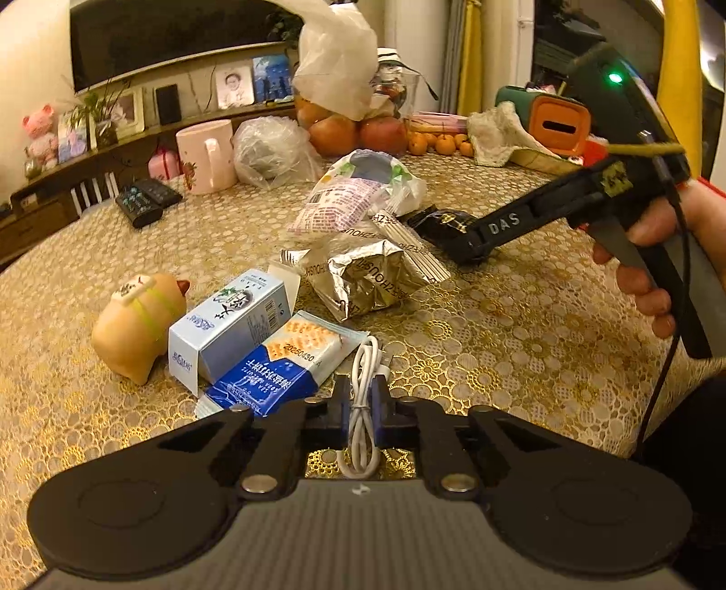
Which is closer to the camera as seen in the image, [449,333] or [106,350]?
[106,350]

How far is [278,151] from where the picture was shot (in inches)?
16.14

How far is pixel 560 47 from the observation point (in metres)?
1.32

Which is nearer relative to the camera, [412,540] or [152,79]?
[412,540]

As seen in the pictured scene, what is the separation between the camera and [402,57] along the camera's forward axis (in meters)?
1.41

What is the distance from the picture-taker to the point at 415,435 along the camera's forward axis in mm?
91

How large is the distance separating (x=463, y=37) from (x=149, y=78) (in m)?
1.61

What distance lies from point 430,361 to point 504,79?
1785 mm

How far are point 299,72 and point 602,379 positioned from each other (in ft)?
1.74

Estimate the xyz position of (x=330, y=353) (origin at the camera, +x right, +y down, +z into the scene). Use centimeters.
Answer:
(-1.6, 2.8, 18.1)

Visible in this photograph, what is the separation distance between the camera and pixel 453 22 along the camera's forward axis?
1208mm

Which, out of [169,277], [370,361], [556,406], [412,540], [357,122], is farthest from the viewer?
[357,122]

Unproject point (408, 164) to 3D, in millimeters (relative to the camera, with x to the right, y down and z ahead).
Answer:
(76, -220, 507)

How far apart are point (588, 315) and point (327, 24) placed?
438mm

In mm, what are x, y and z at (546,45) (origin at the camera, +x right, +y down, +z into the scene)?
(1056, -1452, 1286)

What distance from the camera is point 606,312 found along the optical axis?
224 millimetres

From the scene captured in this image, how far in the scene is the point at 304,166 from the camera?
436mm

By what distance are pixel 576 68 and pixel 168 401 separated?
0.28 metres

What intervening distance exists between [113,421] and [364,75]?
505 mm

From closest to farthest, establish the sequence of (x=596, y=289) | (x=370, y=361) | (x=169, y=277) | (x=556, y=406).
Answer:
(x=370, y=361) → (x=556, y=406) → (x=169, y=277) → (x=596, y=289)

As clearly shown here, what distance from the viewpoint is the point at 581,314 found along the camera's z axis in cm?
22.2

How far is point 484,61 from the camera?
1.33 metres

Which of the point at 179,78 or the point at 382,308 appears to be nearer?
the point at 382,308
